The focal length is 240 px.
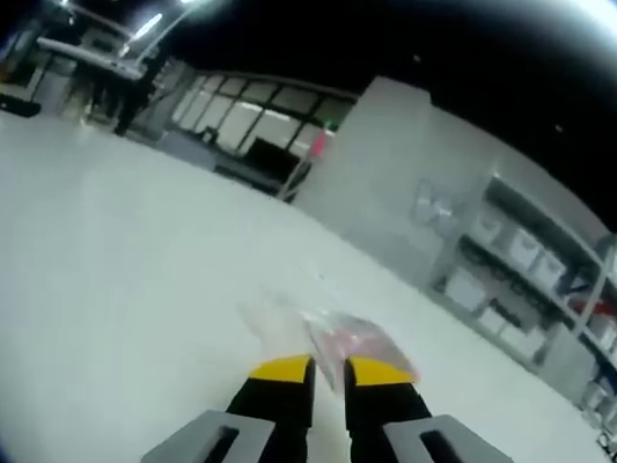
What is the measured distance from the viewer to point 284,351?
143mm

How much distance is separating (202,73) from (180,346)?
20.735 ft

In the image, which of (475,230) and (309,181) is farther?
(309,181)

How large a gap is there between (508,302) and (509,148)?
170.6 centimetres

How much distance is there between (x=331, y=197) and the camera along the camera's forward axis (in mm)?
2656

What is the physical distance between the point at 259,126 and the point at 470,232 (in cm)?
353.7

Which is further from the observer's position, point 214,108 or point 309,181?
point 214,108

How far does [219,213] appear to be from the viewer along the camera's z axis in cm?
34.2

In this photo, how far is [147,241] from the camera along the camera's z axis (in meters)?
0.163

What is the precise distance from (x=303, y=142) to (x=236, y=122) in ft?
5.193

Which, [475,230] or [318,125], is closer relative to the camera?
[475,230]

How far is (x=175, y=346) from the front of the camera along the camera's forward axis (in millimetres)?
97

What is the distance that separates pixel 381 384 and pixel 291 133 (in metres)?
3.881

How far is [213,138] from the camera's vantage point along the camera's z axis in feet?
7.016

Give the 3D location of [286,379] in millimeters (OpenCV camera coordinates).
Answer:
(-9, 53, 78)

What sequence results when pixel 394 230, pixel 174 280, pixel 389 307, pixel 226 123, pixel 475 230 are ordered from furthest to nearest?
pixel 226 123 > pixel 475 230 > pixel 394 230 > pixel 389 307 > pixel 174 280

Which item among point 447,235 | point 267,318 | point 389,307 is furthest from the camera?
point 447,235

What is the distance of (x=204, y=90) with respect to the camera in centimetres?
460.4

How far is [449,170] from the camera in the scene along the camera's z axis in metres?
2.256

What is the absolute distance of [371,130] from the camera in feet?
8.362

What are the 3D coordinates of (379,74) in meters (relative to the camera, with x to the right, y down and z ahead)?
(0.866, -2.020, 2.583)

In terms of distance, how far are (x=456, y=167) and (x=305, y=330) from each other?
8.861 ft

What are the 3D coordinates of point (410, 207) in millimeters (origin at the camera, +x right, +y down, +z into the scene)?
(1052, -254, 2390)
